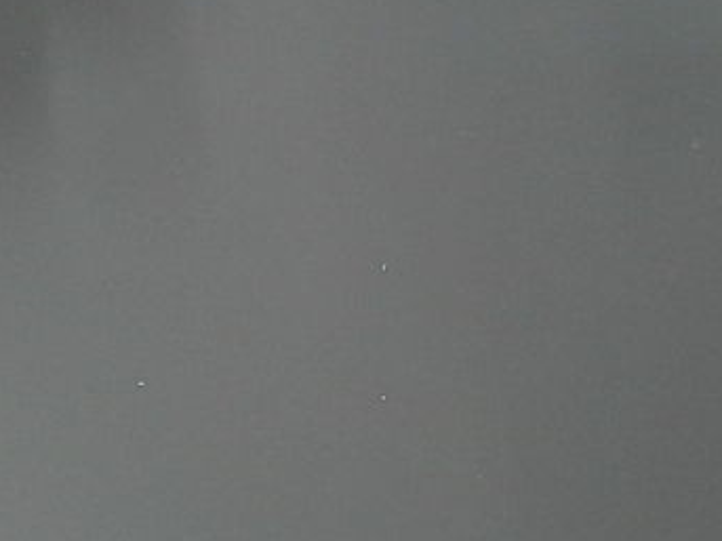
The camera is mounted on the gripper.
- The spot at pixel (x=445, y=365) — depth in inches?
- 14.5 inches
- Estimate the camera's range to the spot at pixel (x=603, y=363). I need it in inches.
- 14.5 inches
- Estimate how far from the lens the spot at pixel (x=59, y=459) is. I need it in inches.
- 14.2 inches
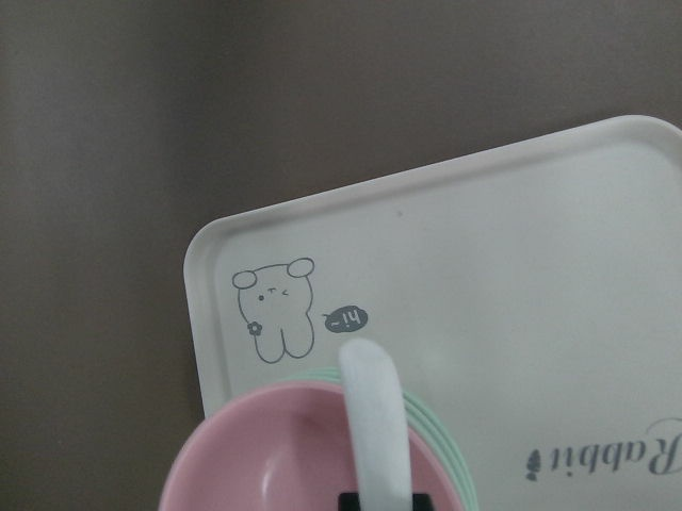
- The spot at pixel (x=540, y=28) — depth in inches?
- 11.1 inches
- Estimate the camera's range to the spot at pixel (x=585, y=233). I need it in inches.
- 10.6 inches
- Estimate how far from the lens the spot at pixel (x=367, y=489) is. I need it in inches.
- 5.6 inches
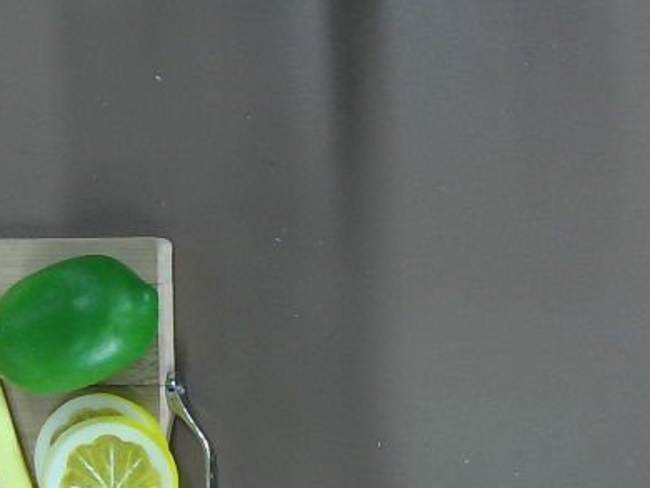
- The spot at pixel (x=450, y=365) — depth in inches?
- 13.2 inches
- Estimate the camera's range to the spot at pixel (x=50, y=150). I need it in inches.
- 14.4 inches
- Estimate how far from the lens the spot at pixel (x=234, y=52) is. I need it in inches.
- 14.0 inches
